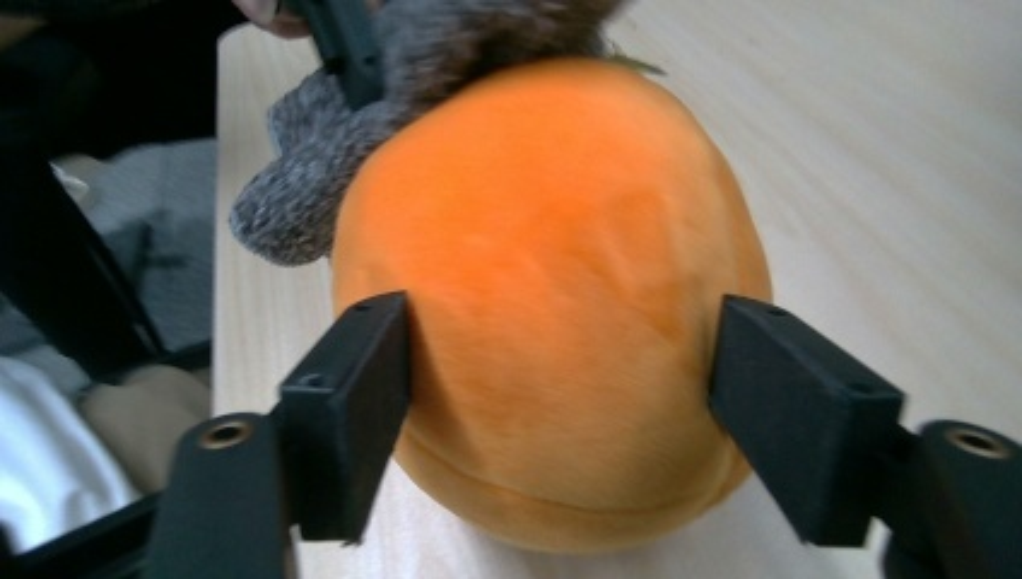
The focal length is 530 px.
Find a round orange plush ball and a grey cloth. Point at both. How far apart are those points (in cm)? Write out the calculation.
Round orange plush ball: pixel (543, 211), depth ~ 10.7 cm
Grey cloth: pixel (449, 42), depth ~ 12.7 cm
Gap across the image ~ 4.9 cm
Depth gap = 12.7 - 10.7 = 2.0 cm
Total distance = sqrt(gap across the image**2 + depth gap**2) = sqrt(4.9**2 + 2.0**2) = 5.3 cm
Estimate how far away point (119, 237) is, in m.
1.276
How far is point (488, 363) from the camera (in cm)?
8.9
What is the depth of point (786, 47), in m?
0.327
